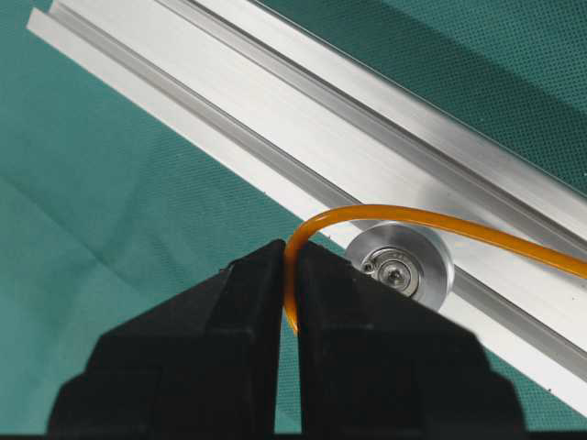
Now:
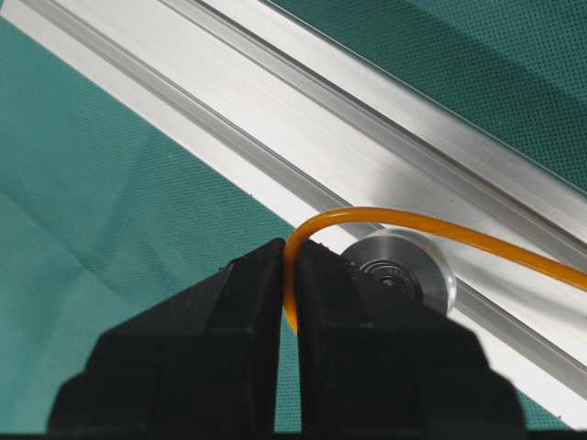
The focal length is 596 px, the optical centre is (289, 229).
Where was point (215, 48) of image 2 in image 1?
[228, 53]
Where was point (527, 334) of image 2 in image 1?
[519, 316]
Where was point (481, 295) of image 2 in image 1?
[476, 281]
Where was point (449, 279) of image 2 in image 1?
[449, 265]
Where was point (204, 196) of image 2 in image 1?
[215, 192]
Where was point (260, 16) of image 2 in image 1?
[270, 23]
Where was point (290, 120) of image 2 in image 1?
[299, 121]
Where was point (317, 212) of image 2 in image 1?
[325, 206]
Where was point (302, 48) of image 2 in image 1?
[309, 54]
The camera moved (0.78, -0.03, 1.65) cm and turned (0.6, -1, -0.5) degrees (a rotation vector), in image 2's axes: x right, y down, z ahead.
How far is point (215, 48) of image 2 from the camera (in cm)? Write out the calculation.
In image 1: (228, 53)
Lens distortion: small
Corrected for the turn = (228, 53) rotated by (-0.6, 1, 0.5) degrees = (240, 60)
Shift in x = 240 - 215 = 25 px
Pixels from centre = 240 - 289 = -49 px
Depth = (focal length · move right - pixels from centre · move ahead) / shift = (596 · 0.78 - (-49) · 1.65) / 25 = (464.88 - (-80.85)) / 25 = 545.73 / 25 = 21.8 cm
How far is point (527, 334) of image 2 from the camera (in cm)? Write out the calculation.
In image 1: (519, 316)
Lens distortion: small
Corrected for the turn = (519, 316) rotated by (-0.6, 1, 0.5) degrees = (531, 325)
Shift in y = 325 - 334 = -9 px, too small to triangulate
Depth by eye ≈ 19.4 cm
